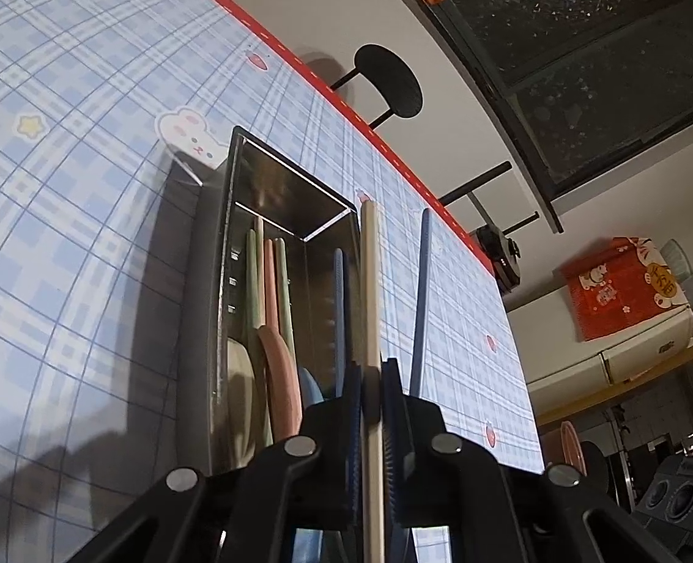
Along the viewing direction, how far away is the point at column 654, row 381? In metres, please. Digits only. 1.577
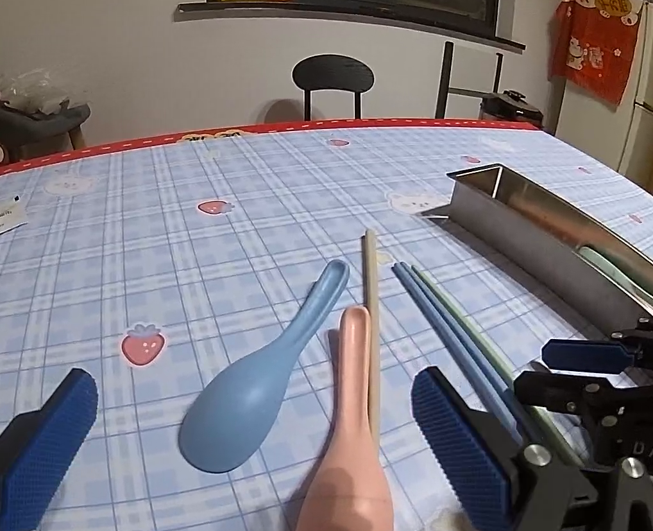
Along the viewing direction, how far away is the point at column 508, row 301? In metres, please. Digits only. 0.262
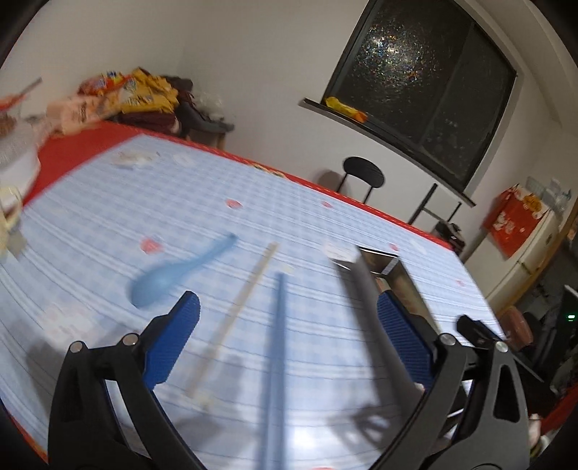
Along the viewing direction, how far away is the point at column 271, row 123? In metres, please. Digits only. 1.122
